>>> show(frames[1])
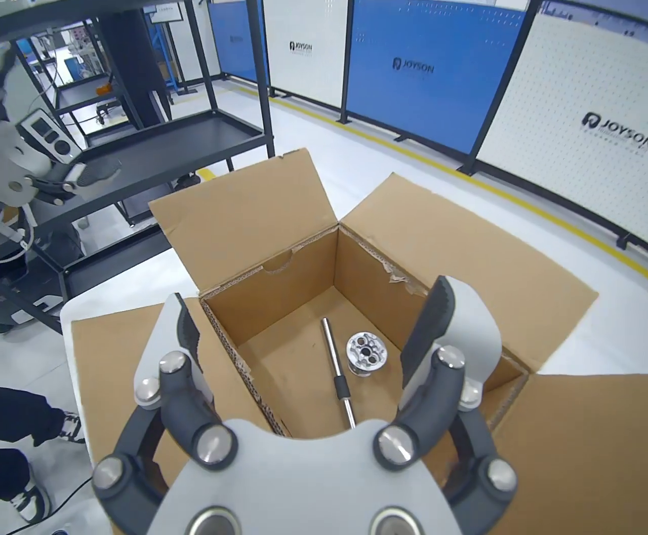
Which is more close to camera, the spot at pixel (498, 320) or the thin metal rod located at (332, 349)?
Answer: Between the thin metal rod located at (332, 349) and the spot at pixel (498, 320), the nearer to the camera turns out to be the spot at pixel (498, 320).
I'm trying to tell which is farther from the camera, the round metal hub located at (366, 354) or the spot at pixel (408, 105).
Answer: Comparing the round metal hub located at (366, 354) with the spot at pixel (408, 105), the object at greater depth is the spot at pixel (408, 105).
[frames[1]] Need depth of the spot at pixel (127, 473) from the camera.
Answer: In camera coordinates, the spot at pixel (127, 473) has a depth of 60 mm.
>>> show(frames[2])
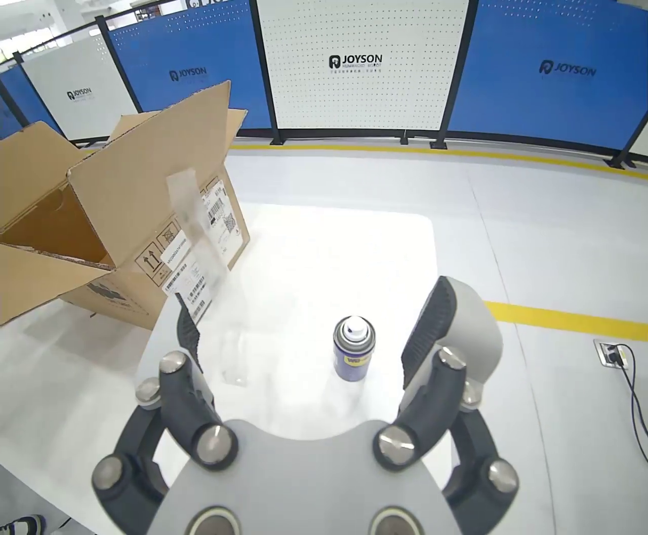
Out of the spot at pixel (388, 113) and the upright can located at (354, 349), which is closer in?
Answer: Of the spot at pixel (388, 113) and the upright can located at (354, 349), the shallower in depth is the upright can located at (354, 349).
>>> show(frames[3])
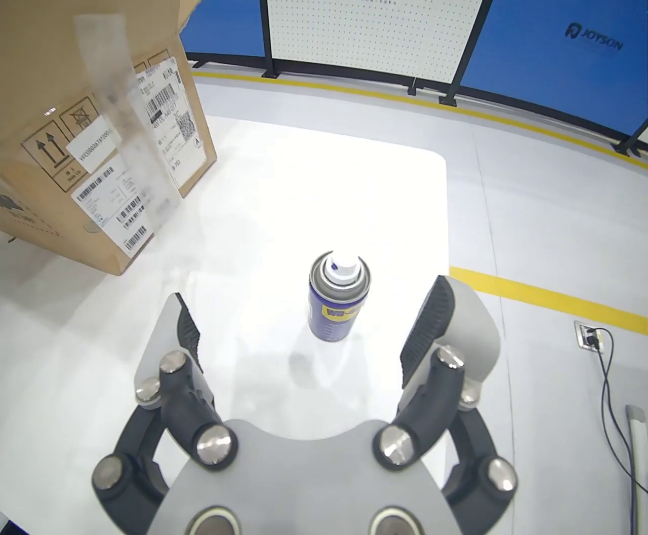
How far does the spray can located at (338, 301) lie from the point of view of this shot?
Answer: The spray can located at (338, 301) appears at a camera distance of 168 mm.
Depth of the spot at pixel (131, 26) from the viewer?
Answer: The spot at pixel (131, 26) sits 188 mm from the camera.
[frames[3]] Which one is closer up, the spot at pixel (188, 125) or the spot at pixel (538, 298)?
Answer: Of the spot at pixel (188, 125) and the spot at pixel (538, 298), nearest the camera position is the spot at pixel (188, 125).
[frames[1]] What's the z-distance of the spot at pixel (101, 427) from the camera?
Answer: The depth at the spot at pixel (101, 427) is 168 mm.
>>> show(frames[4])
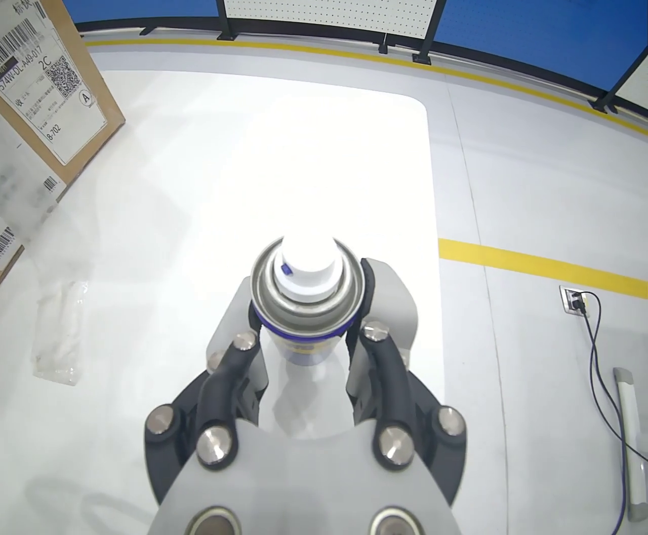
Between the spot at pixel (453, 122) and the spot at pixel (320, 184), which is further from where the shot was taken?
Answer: For the spot at pixel (320, 184) versus the spot at pixel (453, 122), the deeper object is the spot at pixel (453, 122).
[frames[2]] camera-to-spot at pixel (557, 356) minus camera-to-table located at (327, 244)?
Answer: Relative to the camera, the spot at pixel (557, 356) is deeper than the table located at (327, 244) by 439 mm.
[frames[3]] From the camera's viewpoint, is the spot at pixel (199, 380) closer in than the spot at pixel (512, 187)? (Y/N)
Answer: Y.
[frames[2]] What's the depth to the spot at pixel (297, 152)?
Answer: The spot at pixel (297, 152) sits 2179 mm from the camera.
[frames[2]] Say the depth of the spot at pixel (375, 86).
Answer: The range from the camera to the spot at pixel (375, 86) is 1885 mm.
